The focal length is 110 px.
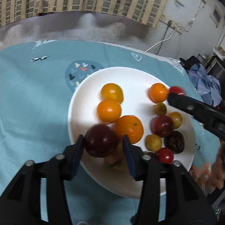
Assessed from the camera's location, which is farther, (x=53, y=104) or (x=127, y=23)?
(x=127, y=23)

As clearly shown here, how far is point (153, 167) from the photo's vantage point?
0.214ft

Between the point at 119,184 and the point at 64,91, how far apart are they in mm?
179

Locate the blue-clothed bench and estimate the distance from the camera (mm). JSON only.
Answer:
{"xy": [16, 104], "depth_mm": 136}

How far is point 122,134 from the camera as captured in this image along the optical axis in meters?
0.141

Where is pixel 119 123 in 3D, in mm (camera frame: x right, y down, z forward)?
(9, 15, 147)

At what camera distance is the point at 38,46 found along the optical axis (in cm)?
24.5

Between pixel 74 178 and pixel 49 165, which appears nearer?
pixel 49 165

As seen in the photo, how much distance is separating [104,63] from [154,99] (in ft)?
0.477

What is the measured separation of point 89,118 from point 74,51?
224 mm

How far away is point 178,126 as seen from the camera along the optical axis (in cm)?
18.7

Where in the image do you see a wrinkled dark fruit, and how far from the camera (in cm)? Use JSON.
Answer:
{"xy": [174, 142], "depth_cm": 16.2}

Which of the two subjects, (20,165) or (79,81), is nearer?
(20,165)

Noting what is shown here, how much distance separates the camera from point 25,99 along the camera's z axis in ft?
0.481

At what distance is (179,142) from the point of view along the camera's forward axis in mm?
162

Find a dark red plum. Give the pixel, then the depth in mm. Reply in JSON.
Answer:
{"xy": [101, 140], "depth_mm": 101}

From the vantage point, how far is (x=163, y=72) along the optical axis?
0.332m

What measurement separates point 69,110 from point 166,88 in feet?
0.669

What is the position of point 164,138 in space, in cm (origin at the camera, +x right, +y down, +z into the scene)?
(9.9, 4.9, 18.1)

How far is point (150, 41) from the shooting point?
0.772 m
